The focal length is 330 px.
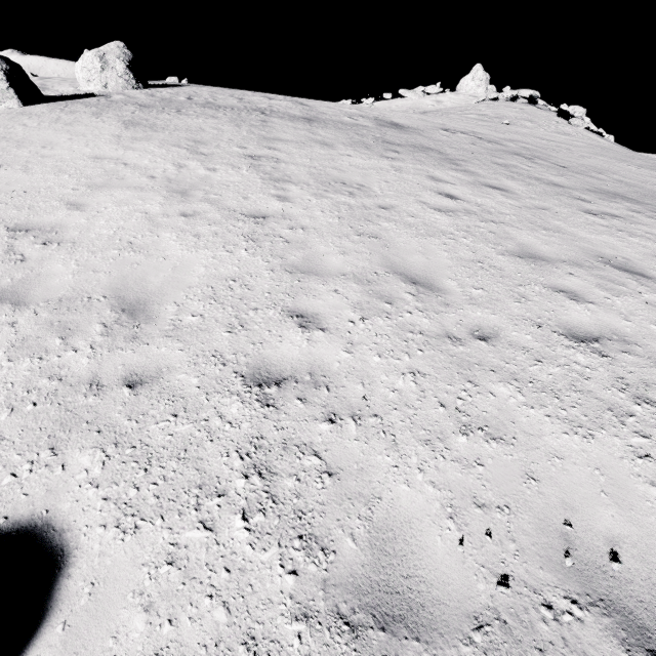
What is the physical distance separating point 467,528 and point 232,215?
6.32 m

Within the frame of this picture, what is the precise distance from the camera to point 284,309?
14.7 feet

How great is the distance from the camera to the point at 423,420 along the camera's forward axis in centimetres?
329

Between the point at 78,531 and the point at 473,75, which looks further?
the point at 473,75

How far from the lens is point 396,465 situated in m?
2.94

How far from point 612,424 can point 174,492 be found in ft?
13.9

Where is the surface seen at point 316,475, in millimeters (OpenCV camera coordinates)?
(-103, 1280, 2855)

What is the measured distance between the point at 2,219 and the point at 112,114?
958 cm

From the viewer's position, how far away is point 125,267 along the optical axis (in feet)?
16.8

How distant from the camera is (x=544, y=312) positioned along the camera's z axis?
4.73m

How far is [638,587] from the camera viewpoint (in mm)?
2350

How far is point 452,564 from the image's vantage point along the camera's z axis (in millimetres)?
2414

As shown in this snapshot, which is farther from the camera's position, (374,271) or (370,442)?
(374,271)

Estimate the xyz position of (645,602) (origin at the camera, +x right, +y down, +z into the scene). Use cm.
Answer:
(222, 192, 229)

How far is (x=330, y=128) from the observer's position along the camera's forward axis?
1325 centimetres

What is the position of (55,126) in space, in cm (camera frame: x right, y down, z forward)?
(-929, -687, 1120)

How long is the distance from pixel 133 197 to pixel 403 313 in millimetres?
6389

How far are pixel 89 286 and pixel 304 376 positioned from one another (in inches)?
140

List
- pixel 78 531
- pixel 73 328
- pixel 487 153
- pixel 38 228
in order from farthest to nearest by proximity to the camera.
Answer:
pixel 487 153 > pixel 38 228 > pixel 73 328 > pixel 78 531

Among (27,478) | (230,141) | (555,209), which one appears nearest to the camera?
(27,478)

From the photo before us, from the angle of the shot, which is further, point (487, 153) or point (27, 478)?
point (487, 153)

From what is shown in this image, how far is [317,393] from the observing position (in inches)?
137

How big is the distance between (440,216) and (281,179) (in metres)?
4.02
